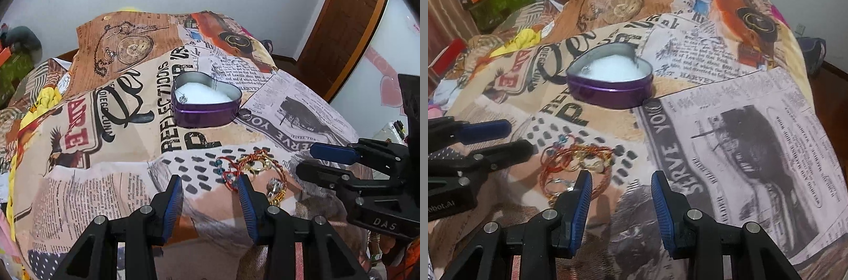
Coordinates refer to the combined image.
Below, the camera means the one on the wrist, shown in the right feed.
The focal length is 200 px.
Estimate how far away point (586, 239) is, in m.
0.120
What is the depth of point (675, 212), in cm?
7.9
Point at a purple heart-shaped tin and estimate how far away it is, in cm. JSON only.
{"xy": [610, 83], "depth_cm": 20.2}
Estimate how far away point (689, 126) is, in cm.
19.3
